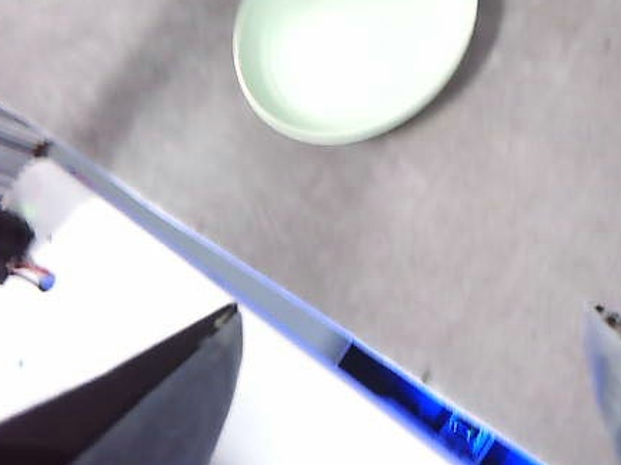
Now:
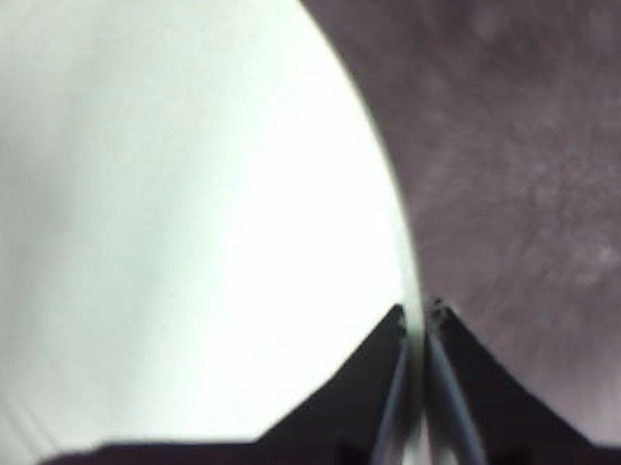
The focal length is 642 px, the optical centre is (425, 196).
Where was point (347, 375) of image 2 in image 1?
on the gripper
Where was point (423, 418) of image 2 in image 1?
on the gripper
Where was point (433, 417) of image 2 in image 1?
on the gripper
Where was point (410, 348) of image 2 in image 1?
on the gripper
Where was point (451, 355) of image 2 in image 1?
on the gripper
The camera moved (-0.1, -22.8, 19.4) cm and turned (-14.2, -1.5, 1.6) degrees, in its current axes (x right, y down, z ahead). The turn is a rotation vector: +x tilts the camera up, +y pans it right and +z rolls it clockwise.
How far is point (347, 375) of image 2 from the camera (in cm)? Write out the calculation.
In image 1: it moves with the camera, so can't triangulate
Depth by eye ≈ 9.8 cm
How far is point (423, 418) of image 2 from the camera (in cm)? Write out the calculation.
In image 1: it moves with the camera, so can't triangulate
Depth by eye ≈ 11.7 cm
